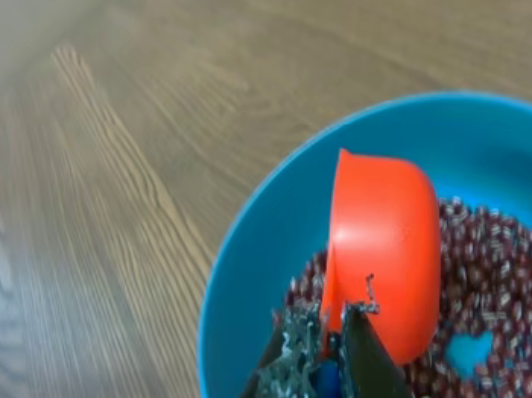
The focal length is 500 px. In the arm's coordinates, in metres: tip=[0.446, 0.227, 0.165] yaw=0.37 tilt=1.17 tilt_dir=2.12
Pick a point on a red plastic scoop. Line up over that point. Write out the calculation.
Red plastic scoop: at (383, 224)
Spot straight below the gripper: below the picture
Error right in the picture ≈ 0.005 m
Error up in the picture ≈ 0.033 m
Picture right, in the arm's axes = (cos(yaw), sin(yaw)) = (cos(0.37), sin(0.37)) = (0.932, 0.362)
Picture up, in the arm's axes = (-sin(yaw), cos(yaw)) = (-0.362, 0.932)
Move = error right × picture right + error up × picture up = 0.005 × (0.932, 0.362) + 0.033 × (-0.362, 0.932) = (-0.007, 0.033) m
Target = tip + move = (0.446, 0.227) + (-0.007, 0.033) = (0.439, 0.260) m
Length of the move = √((-0.007)² + 0.033²) = 0.034 m
Lined up already (within 0.02 m)? 0.034 ≥ 0.02, so no
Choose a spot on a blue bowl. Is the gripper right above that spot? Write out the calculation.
Blue bowl: at (502, 154)
Spot straight below the gripper: below the picture
Error right in the picture ≈ 0.039 m
Error up in the picture ≈ 0.106 m
Picture right, in the arm's axes = (cos(yaw), sin(yaw)) = (cos(0.37), sin(0.37)) = (0.932, 0.362)
Picture up, in the arm's axes = (-sin(yaw), cos(yaw)) = (-0.362, 0.932)
Move = error right × picture right + error up × picture up = 0.039 × (0.932, 0.362) + 0.106 × (-0.362, 0.932) = (-0.002, 0.113) m
Target = tip + move = (0.446, 0.227) + (-0.002, 0.113) = (0.444, 0.340) m
Length of the move = √((-0.002)² + 0.113²) = 0.113 m
Lined up (within 0.02 m)? 0.113 ≥ 0.02, so no
